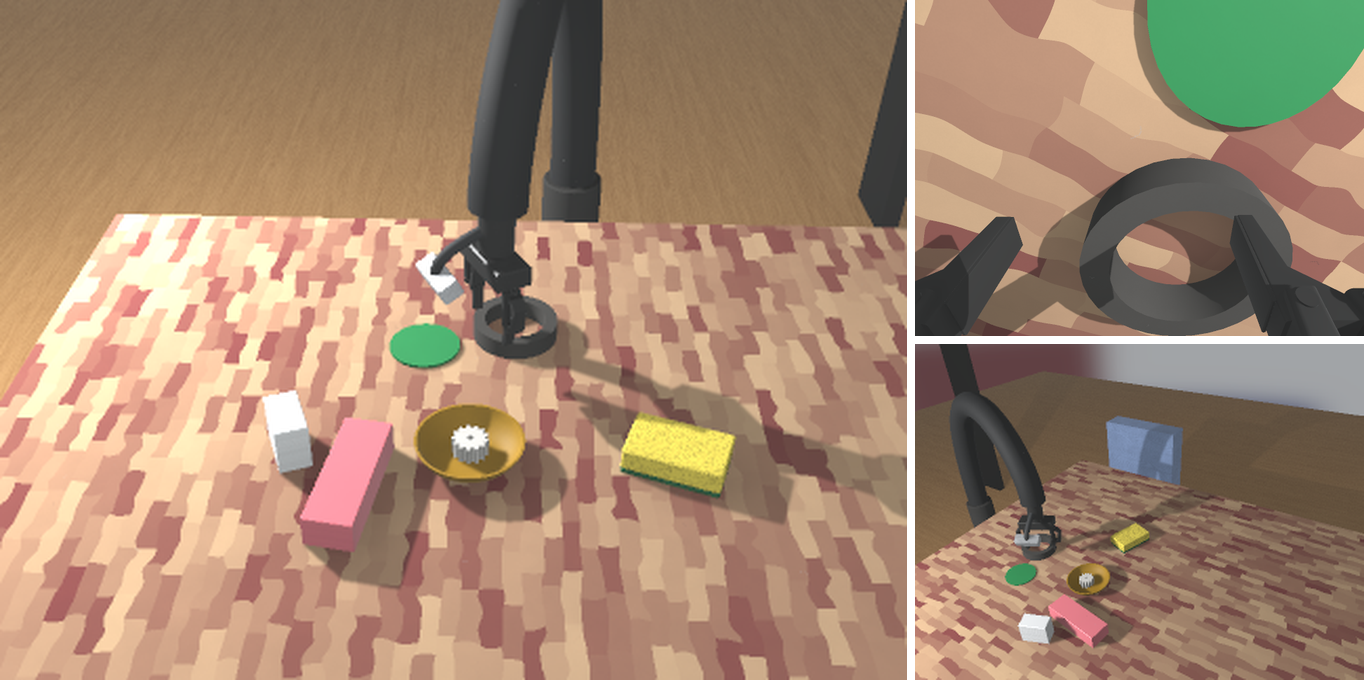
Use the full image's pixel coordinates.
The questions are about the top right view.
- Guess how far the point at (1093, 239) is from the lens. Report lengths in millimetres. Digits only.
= 116
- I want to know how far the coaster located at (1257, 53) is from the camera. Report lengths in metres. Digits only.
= 0.097
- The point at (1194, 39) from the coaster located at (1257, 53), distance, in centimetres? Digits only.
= 2.6
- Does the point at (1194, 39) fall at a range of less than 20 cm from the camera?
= yes
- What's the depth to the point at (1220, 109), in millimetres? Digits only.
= 108
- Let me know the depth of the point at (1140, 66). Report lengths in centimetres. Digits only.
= 10.5
